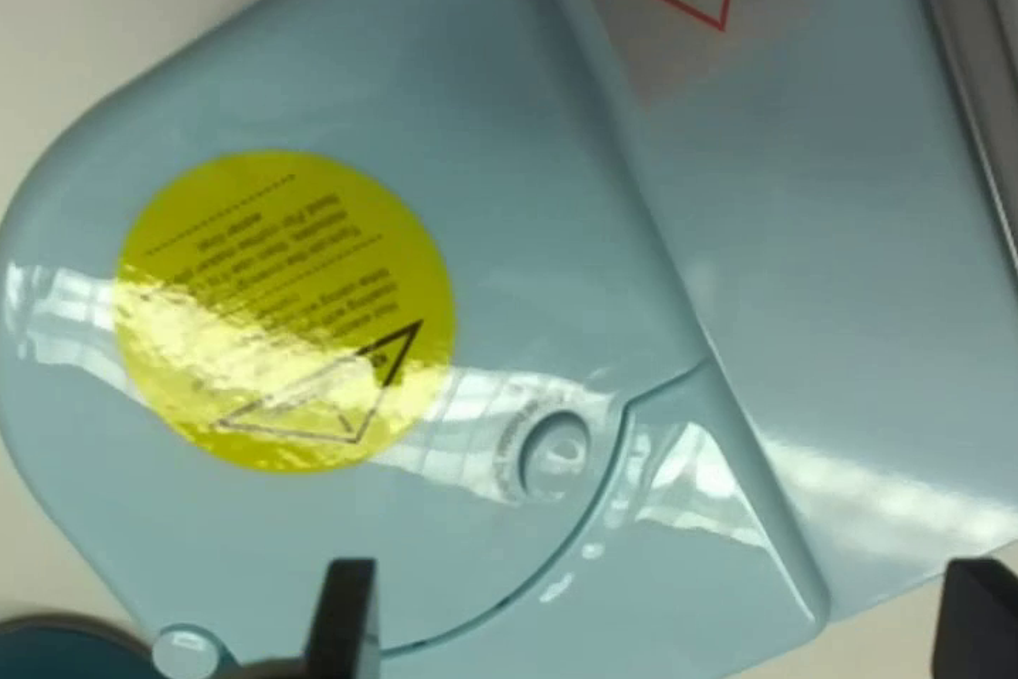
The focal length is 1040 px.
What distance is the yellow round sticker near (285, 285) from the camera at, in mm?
Close to 195 mm.
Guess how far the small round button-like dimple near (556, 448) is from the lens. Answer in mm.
212 mm.
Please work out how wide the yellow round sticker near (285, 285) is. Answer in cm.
Just about 6.4 cm.
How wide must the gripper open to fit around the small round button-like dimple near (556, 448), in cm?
Close to 1.4 cm.
